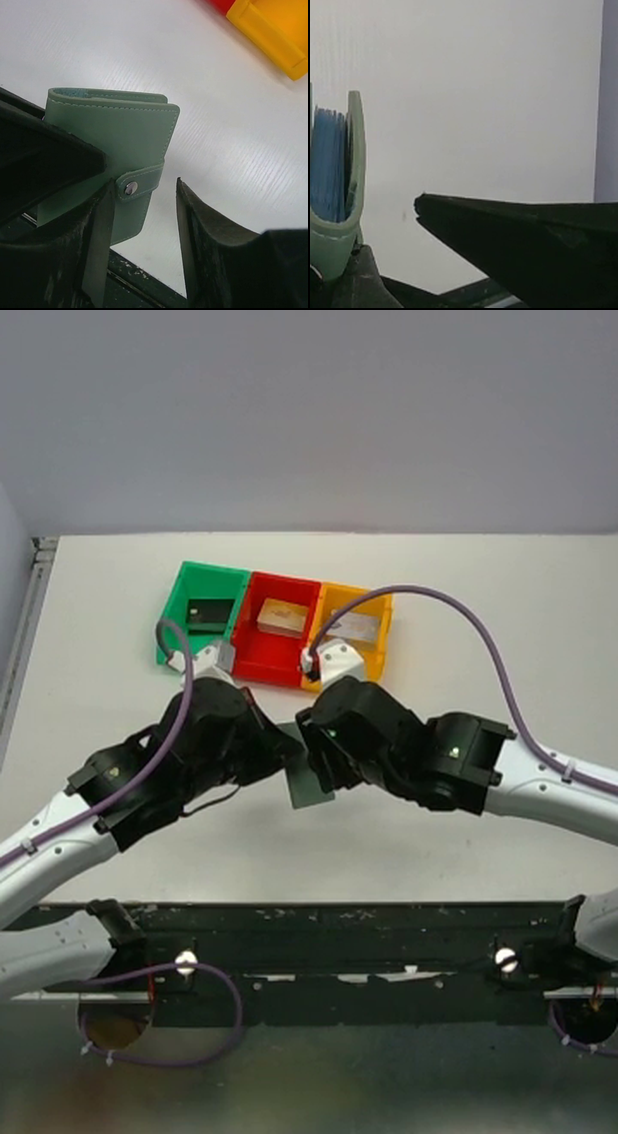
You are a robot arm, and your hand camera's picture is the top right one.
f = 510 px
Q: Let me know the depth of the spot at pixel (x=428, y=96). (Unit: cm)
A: About 48.3 centimeters.
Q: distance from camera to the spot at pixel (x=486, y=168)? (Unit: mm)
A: About 564 millimeters.
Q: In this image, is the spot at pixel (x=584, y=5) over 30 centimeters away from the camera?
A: Yes.
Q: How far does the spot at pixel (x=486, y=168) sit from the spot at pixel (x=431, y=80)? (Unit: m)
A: About 0.126 meters.
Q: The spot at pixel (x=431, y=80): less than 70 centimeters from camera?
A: Yes.
